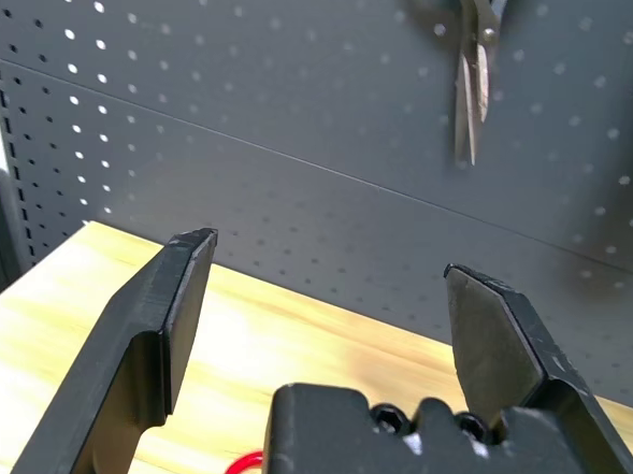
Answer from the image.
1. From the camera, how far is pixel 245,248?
Approximately 0.368 meters
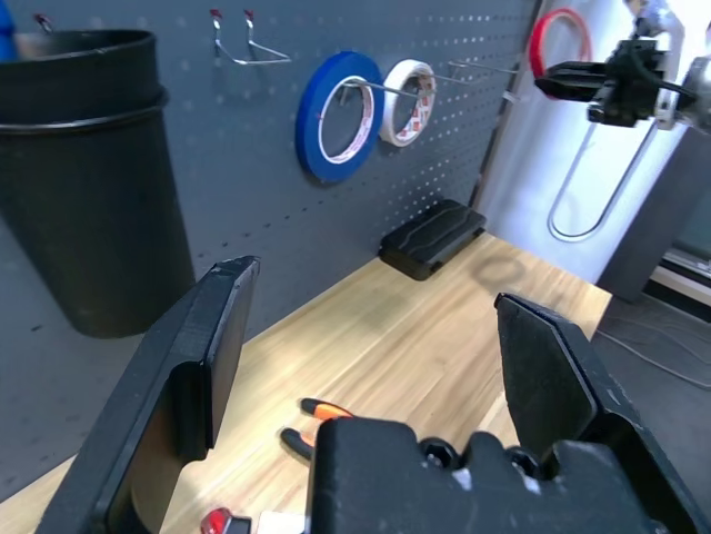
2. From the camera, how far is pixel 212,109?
Approximately 0.300 meters
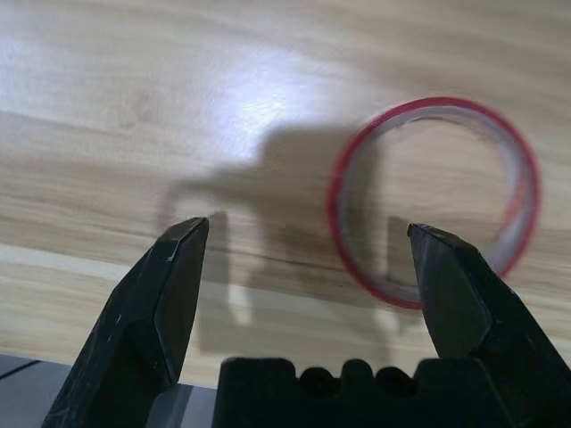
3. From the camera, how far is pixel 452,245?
Approximately 0.103 meters
